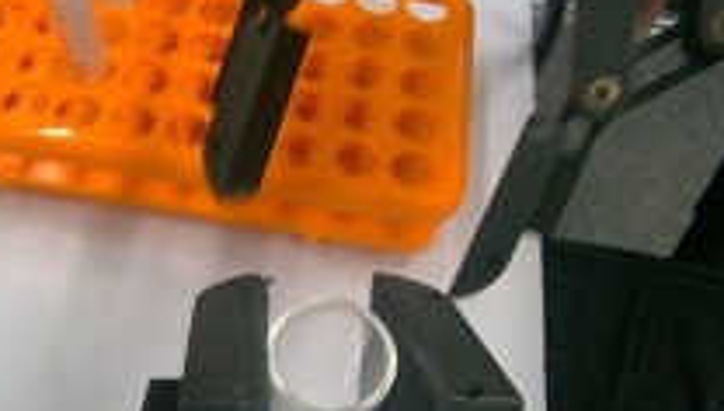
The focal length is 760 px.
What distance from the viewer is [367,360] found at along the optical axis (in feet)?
0.327

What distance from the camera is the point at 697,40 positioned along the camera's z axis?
144 mm

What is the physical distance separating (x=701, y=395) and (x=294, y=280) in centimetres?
25.0

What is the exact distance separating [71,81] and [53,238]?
6.7cm

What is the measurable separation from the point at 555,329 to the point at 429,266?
151 millimetres

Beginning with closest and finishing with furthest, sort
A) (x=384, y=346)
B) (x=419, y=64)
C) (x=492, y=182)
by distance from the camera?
(x=384, y=346) → (x=419, y=64) → (x=492, y=182)

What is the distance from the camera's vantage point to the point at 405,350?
91 millimetres

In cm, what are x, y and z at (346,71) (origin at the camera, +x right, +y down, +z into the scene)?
(-0.8, -5.6, 32.9)

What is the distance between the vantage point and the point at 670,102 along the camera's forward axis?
135.6 cm

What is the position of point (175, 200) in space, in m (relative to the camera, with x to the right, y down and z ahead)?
(-0.078, -0.002, 0.312)

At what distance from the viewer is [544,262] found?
49.1 centimetres

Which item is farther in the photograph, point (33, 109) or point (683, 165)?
point (683, 165)

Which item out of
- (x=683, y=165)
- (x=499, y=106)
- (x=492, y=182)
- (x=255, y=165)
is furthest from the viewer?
(x=683, y=165)

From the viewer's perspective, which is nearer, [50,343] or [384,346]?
[384,346]

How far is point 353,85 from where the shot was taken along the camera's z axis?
32.5 cm

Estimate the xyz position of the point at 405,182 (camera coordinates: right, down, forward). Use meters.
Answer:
(0.016, -0.008, 0.315)

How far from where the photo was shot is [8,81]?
0.296 metres

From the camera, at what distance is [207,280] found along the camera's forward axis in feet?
1.038

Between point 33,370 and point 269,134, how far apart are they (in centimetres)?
17.2

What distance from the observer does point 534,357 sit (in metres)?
0.324

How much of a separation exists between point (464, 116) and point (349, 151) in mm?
51

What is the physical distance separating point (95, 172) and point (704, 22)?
9.47 inches

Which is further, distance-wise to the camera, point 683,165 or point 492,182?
point 683,165
